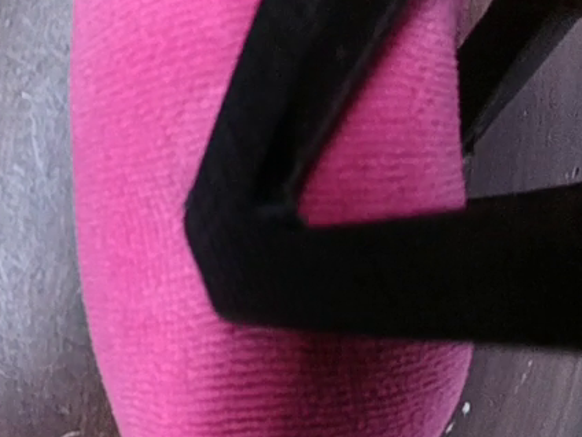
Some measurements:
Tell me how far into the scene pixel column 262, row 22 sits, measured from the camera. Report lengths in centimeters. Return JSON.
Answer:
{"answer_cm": 4.2}
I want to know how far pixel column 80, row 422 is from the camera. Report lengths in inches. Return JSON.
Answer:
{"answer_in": 3.8}
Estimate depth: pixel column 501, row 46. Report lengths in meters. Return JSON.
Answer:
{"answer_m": 0.070}
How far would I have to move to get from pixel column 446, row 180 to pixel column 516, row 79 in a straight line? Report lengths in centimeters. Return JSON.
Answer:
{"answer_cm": 3.6}
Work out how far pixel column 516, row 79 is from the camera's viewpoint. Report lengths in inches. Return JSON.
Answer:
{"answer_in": 2.9}
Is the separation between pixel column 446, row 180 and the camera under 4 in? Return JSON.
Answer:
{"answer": true}
